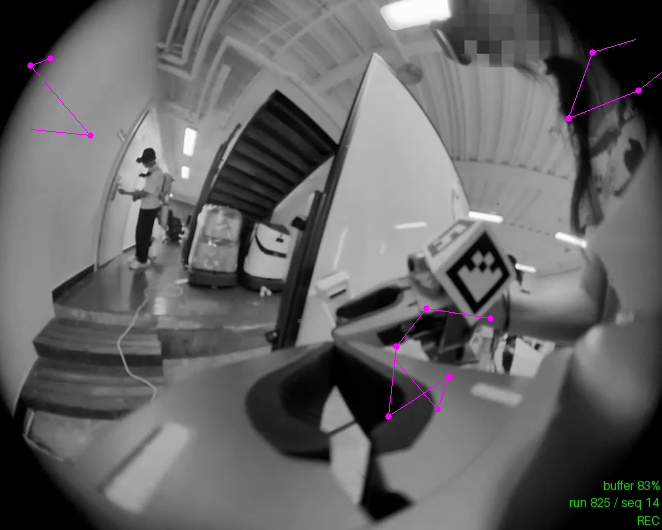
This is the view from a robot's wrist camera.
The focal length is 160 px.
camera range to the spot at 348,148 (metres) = 0.27
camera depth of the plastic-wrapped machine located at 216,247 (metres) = 1.80
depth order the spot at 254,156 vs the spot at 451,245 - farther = spot at 254,156
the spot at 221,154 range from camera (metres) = 1.95
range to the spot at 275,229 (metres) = 2.18
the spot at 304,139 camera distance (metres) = 1.90
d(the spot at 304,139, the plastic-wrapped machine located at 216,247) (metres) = 1.97
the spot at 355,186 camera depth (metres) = 0.29
